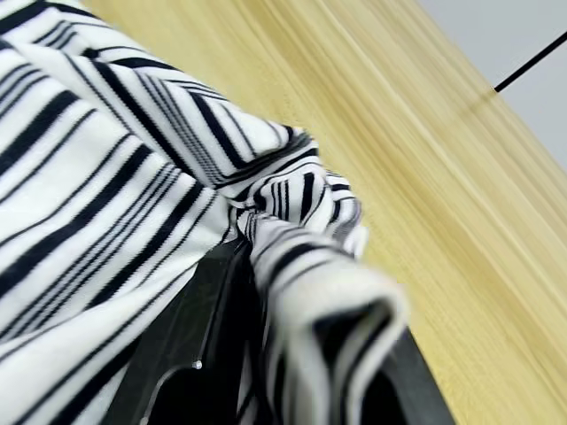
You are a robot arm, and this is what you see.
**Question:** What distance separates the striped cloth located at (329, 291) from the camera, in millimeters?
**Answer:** 57mm

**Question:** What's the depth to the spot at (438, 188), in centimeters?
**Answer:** 21.5cm

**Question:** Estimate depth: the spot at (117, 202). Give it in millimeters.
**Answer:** 80mm

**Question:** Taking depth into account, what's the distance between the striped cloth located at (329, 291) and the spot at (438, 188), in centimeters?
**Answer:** 20.1cm

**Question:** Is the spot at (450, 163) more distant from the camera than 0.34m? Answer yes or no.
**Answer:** no

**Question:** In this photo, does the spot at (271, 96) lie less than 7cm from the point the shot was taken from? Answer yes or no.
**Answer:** no

